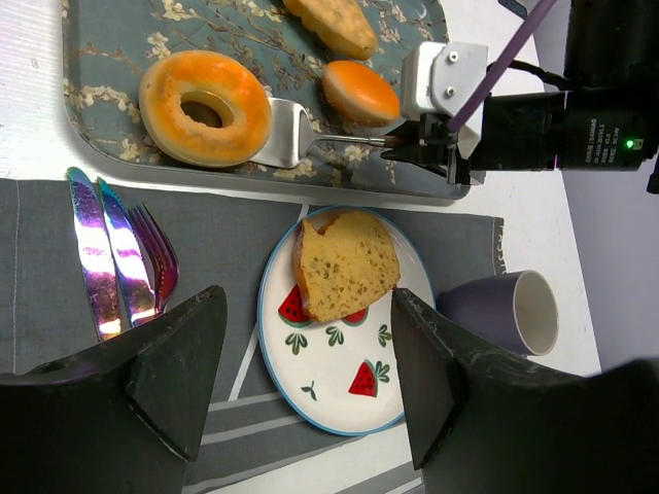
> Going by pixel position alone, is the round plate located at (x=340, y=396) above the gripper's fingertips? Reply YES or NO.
NO
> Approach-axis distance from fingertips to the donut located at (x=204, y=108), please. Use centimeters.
Around 19.8 cm
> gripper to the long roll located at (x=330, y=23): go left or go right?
Right
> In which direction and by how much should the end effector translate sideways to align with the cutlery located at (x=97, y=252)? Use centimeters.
14.5 cm left
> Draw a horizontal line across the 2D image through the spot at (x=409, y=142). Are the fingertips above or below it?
Below
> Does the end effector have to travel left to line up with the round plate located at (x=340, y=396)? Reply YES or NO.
NO
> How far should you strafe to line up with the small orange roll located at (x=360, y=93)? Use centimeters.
4.1 cm right
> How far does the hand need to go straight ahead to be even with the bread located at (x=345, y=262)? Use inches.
Around 5.2 in
